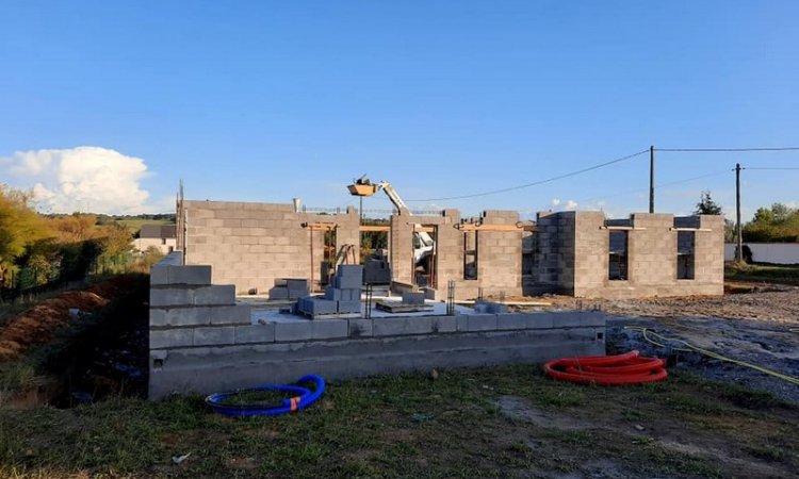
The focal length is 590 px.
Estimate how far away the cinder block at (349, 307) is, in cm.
652.3
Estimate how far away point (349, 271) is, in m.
6.641
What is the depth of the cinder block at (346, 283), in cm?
662.9
